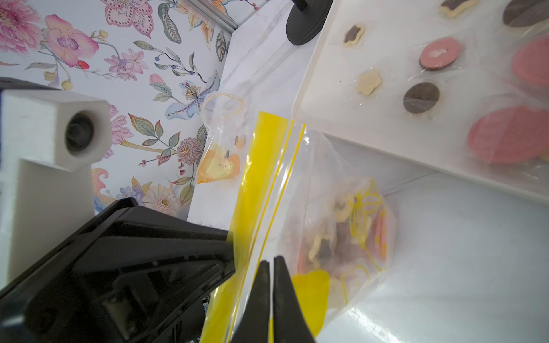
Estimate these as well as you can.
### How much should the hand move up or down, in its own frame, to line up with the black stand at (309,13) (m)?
0.163 metres up

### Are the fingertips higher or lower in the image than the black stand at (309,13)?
lower

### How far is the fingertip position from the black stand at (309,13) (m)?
0.414 metres

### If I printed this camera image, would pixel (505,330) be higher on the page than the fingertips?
no

